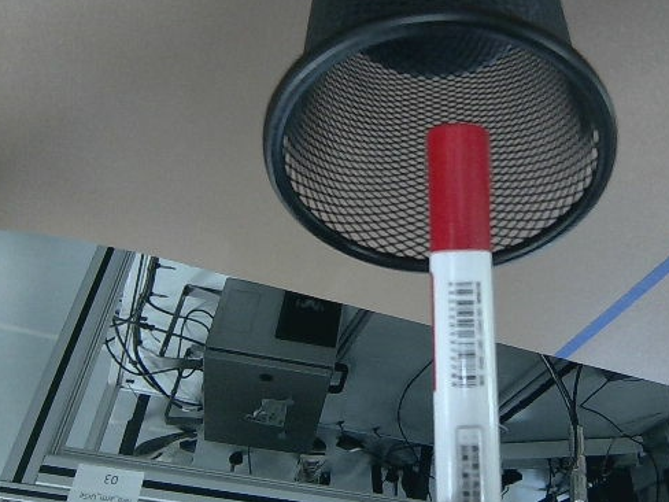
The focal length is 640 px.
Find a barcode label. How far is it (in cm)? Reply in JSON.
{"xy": [465, 294], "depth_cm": 14.1}
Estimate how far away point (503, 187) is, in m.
0.222
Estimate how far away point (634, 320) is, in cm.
40.7
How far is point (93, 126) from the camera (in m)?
0.292
